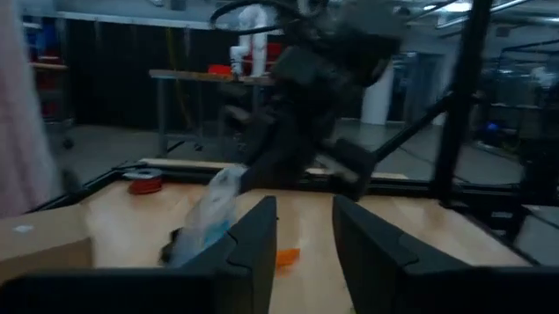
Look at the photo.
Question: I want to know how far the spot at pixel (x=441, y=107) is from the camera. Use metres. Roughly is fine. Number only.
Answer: 0.6

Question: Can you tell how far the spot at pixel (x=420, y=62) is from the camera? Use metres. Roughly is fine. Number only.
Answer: 4.8

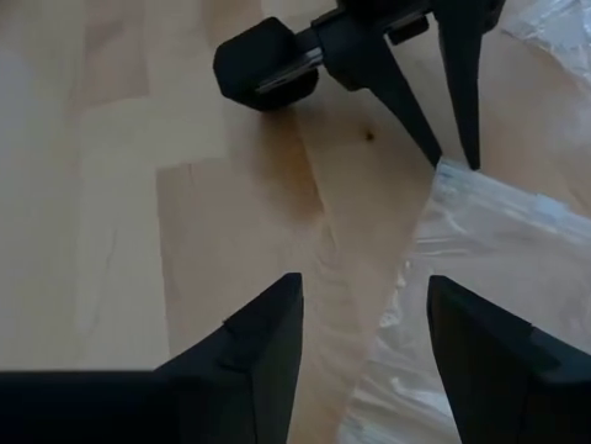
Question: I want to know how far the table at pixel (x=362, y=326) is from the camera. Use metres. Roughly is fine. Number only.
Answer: 0.2

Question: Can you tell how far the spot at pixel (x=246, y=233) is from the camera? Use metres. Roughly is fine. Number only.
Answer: 0.2

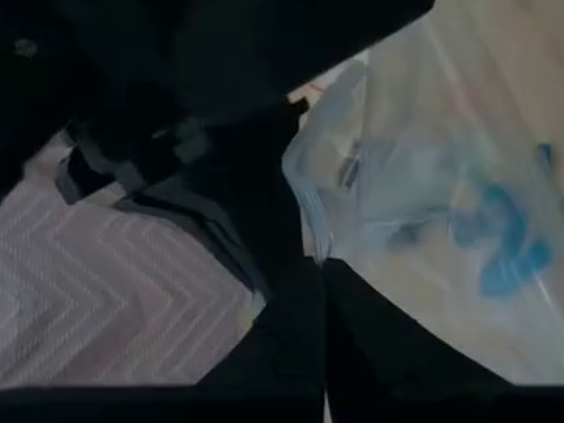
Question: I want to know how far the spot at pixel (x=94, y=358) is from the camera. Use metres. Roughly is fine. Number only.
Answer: 1.1

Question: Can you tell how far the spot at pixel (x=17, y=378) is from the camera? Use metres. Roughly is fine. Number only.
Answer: 1.0

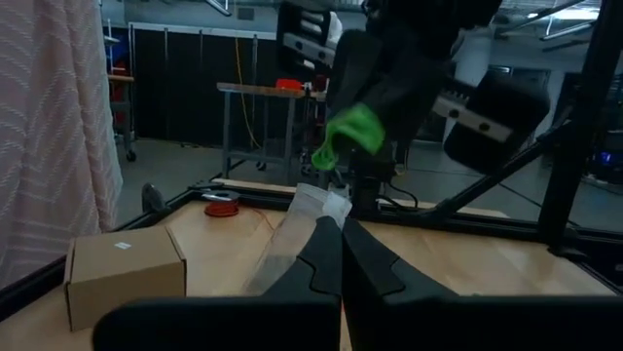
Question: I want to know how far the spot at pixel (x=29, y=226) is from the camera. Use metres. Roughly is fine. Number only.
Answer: 1.0

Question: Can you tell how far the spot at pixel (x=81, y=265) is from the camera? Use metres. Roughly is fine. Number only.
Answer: 0.3

